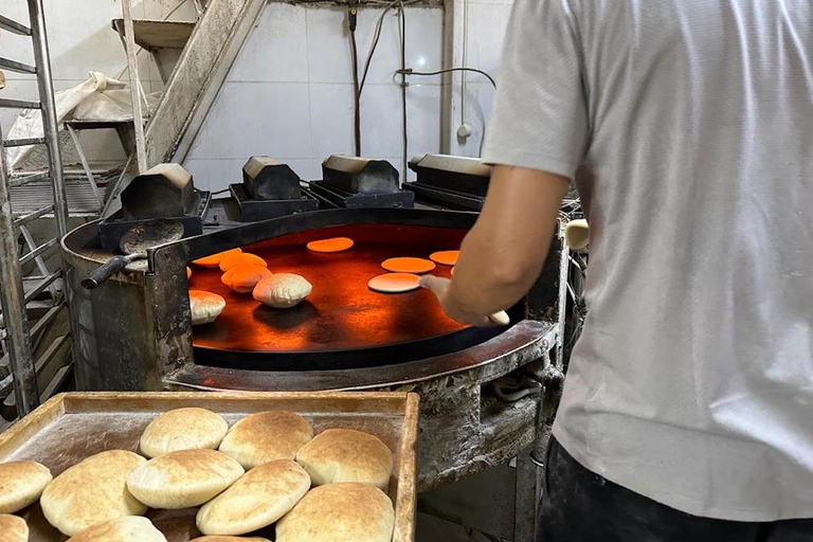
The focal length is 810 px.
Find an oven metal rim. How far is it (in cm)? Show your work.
Location: (382, 377)
Endpoints: (166, 383), (554, 342)
Apparent span = sqrt((554 - 166)**2 + (383 - 342)**2) = 390 px
Physical span ~ 90.3 cm
Depth = focal length * physical span / apparent span = 810 * 90.3 / 390 = 187.5 cm
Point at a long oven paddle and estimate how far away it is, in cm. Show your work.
Location: (136, 248)
Endpoints: (82, 285), (177, 220)
Apparent span = sqrt((177 - 82)**2 + (285 - 220)**2) = 115 px
Physical span ~ 31.6 cm
Depth = focal length * physical span / apparent span = 810 * 31.6 / 115 = 222.6 cm
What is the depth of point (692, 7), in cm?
114.5
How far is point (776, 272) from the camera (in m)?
1.193
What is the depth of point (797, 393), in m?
1.204
